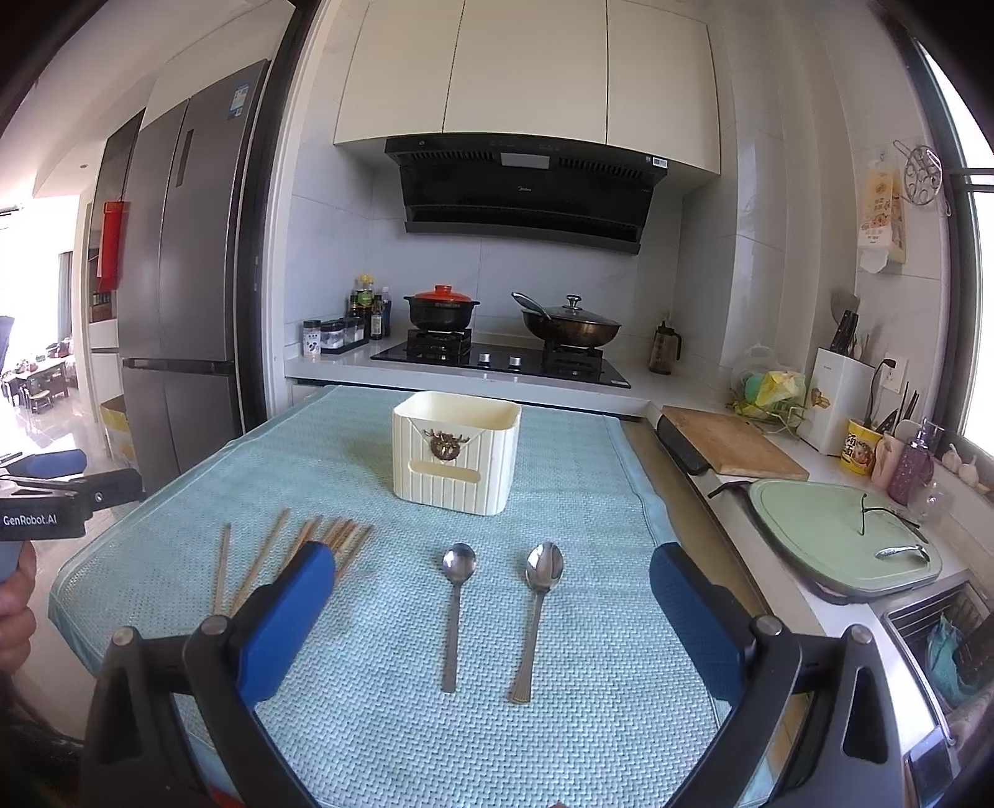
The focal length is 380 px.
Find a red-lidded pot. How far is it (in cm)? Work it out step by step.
Position in the image: (443, 307)
Edges: (409, 307), (474, 307)
Apparent size = 474 - 409 = 65 px
Actual size: about 20.9 cm
Distance from the camera = focal length * actual size / apparent size = 380 * 20.9 / 65 = 122.2 cm
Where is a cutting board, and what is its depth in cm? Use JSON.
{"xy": [734, 445], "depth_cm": 60.9}
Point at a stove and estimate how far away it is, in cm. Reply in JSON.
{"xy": [497, 360], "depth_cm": 113.5}
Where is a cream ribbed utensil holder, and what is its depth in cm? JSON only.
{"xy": [456, 457], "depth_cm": 47.8}
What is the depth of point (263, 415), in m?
0.994
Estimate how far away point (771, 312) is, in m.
0.861
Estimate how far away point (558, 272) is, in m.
1.373
